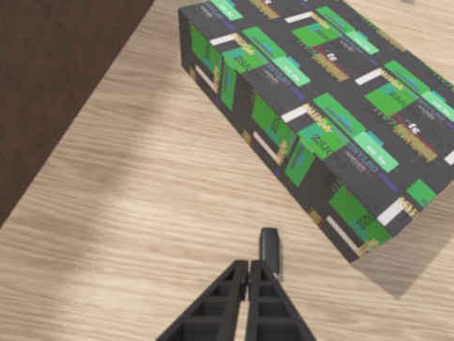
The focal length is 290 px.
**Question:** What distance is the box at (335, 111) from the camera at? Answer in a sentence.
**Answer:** The z-distance from the camera to the box at (335, 111) is 20.1 centimetres.

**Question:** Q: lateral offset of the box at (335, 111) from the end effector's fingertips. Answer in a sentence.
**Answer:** The left-right offset of the box at (335, 111) with respect to the end effector is 5.5 centimetres to the right.

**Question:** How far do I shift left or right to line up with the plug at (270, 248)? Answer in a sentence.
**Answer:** The left/right displacement of the plug at (270, 248) relative to the tool tip is 1.0 centimetres to the right.

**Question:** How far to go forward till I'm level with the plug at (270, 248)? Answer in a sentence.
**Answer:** In the gripper's forward direction, the gap from the tips to the plug at (270, 248) measures 4.5 centimetres.

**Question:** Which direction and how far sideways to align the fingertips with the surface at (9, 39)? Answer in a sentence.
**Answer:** Centering the tool tip on the surface at (9, 39) calls for a sideways translation of 30.2 centimetres to the left.

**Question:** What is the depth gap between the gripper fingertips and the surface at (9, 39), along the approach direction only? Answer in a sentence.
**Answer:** Looking down the gripper's axis, the fingertips are behind the surface at (9, 39) by 21.7 centimetres.

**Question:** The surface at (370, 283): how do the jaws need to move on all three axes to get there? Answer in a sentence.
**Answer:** For the jaws to reach the surface at (370, 283), they need to travel 8.0 centimetres to the right, 3.6 centimetres down and 5.5 centimetres forward.

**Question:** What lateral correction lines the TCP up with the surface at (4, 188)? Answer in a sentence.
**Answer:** Laterally, the surface at (4, 188) lies away from the gripper tips by 34.5 centimetres to the left.

